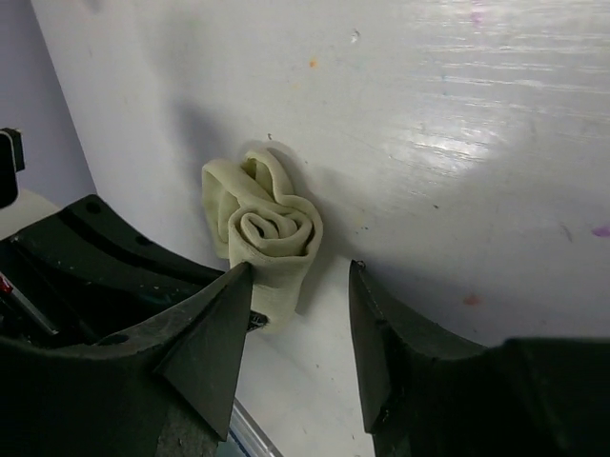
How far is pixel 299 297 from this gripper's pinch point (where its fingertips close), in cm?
4.9

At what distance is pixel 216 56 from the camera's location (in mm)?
175

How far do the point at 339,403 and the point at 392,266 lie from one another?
107 millimetres

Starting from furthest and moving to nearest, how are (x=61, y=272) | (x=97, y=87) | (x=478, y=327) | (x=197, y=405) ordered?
(x=97, y=87)
(x=61, y=272)
(x=478, y=327)
(x=197, y=405)

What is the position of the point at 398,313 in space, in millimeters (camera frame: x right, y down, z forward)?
(22, 22, 94)

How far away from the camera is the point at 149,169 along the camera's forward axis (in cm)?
32.5

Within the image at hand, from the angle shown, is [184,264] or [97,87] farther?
[97,87]

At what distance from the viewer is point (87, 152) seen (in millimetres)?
537

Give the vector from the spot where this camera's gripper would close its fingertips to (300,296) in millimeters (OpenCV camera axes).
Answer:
(-1, 18, 45)

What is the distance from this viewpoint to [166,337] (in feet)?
0.253

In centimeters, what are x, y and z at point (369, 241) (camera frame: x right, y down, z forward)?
(2.1, 0.5, 13.8)

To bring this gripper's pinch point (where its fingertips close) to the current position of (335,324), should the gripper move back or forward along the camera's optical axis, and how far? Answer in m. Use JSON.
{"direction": "forward", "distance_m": 0.027}

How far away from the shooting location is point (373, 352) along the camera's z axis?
0.287 feet

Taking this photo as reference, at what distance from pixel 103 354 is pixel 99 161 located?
0.504 meters

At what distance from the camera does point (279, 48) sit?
139 mm

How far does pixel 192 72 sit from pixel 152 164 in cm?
13.2

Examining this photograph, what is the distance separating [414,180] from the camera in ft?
0.370

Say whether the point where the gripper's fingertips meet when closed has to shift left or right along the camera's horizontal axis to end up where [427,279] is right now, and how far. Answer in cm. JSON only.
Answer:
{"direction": "right", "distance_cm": 4.3}

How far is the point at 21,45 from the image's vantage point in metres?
0.499

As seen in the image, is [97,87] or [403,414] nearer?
[403,414]

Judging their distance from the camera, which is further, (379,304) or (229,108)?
(229,108)

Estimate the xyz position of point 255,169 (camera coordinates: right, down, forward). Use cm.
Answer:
(-2.5, -2.5, 16.9)

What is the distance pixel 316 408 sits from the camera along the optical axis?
229 mm

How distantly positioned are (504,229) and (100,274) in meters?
0.174

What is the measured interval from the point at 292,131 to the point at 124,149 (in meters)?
0.279

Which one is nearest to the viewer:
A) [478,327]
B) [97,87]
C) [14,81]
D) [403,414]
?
[403,414]

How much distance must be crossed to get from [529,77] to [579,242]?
38 millimetres
